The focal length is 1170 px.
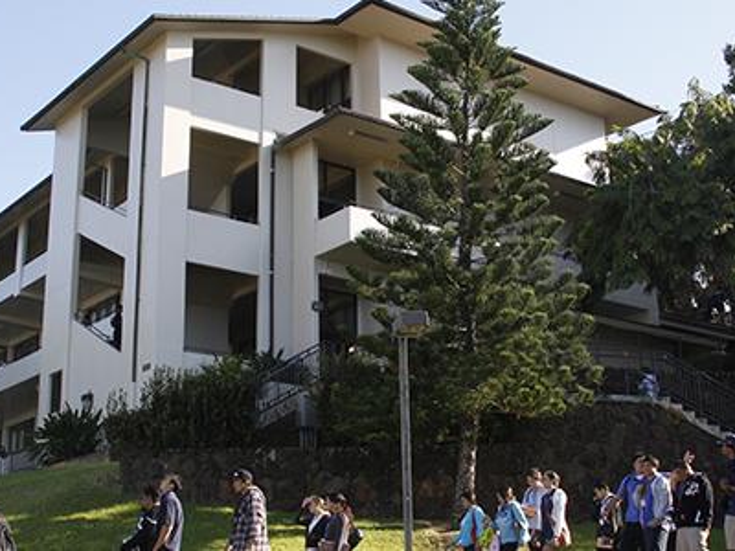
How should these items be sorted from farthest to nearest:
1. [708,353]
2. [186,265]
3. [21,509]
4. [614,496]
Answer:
1. [708,353]
2. [186,265]
3. [21,509]
4. [614,496]

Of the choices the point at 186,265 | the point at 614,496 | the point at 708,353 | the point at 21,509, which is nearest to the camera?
the point at 614,496

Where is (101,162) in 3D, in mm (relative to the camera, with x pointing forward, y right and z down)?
(31097, -7060, -3004)

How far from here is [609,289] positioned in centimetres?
2709

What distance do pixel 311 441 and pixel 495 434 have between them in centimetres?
339

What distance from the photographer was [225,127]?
87.6ft

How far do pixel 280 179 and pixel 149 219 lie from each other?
10.8 feet

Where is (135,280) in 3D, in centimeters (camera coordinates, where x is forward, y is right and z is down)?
(2564, -509, 10)

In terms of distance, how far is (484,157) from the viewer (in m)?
21.4

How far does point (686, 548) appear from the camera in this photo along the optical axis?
39.9 ft

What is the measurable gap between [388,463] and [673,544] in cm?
737

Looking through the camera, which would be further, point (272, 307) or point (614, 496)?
point (272, 307)

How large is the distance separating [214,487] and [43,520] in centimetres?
305

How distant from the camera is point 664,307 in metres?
32.0

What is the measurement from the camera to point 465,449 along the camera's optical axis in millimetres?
20132

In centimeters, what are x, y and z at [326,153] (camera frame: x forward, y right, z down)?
(2755, -97, -287)

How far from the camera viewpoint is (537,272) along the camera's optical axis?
70.2 feet

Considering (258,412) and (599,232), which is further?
(599,232)

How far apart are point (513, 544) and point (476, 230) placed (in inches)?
320

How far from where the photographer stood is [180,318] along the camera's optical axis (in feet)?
81.4

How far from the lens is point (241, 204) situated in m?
29.0

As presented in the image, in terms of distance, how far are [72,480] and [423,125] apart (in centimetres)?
901

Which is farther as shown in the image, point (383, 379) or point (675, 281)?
point (675, 281)
